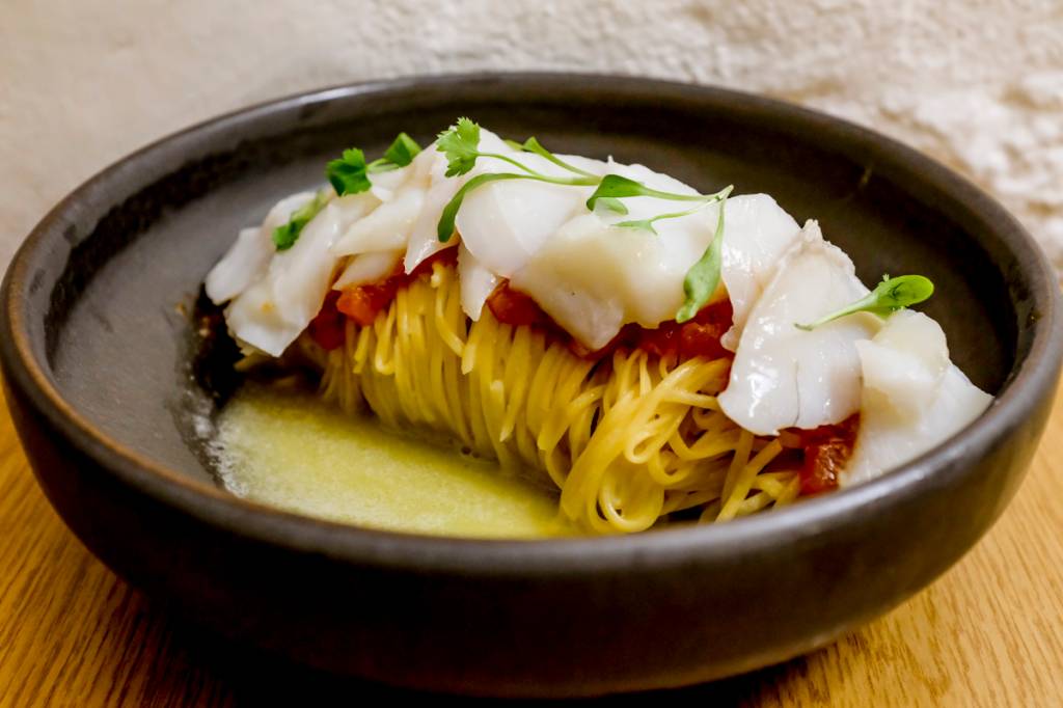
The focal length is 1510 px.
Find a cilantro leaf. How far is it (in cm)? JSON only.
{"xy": [882, 299], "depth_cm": 28.3}
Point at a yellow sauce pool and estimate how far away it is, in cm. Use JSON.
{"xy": [369, 471], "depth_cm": 31.4}
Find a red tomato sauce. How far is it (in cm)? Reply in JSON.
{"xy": [654, 342], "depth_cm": 28.9}
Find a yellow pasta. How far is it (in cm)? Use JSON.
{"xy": [560, 411], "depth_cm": 29.8}
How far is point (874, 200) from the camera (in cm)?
33.5
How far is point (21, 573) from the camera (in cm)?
28.4
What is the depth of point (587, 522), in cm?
29.3
